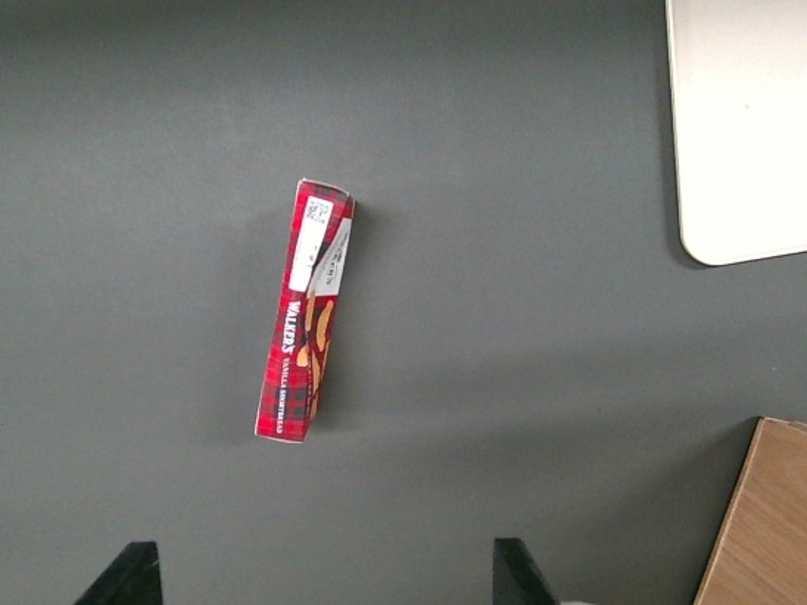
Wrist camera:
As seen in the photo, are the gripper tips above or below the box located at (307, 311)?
Below

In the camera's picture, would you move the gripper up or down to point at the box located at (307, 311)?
Up

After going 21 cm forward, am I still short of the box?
Yep

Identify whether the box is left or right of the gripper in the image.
Left

